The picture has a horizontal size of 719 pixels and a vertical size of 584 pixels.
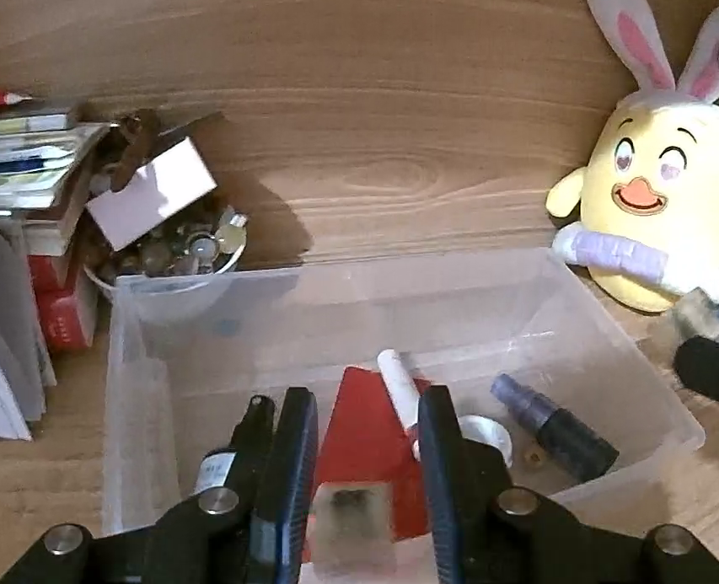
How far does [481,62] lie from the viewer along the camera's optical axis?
35.8cm

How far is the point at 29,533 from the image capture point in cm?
20.0

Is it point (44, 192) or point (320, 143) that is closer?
point (44, 192)

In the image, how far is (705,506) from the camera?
24.9 centimetres

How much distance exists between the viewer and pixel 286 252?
0.409 meters

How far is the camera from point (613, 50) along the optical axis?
0.374 metres

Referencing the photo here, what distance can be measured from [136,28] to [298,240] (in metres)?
0.204

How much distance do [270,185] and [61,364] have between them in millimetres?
196

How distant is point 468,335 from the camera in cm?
34.0

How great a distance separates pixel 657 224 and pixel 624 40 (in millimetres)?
154

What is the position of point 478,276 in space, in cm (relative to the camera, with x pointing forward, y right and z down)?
(31.0, 7.2, -0.9)

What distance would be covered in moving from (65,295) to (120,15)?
0.576 ft

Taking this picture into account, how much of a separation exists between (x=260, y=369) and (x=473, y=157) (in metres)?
0.243

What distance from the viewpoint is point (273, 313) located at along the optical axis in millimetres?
280

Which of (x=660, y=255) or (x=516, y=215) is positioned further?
(x=516, y=215)

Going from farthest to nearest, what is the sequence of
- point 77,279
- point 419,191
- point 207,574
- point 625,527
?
point 419,191 → point 77,279 → point 625,527 → point 207,574

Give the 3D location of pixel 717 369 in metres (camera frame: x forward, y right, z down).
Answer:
(0.133, 0.111, 0.025)

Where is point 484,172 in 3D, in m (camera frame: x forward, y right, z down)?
(0.421, 0.105, -0.101)

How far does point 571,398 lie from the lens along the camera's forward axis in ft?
0.976

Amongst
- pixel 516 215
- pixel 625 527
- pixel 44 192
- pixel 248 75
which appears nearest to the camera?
pixel 44 192

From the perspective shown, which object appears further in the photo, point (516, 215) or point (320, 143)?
point (516, 215)

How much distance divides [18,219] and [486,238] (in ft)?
1.256

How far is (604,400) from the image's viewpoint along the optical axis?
26.9 centimetres
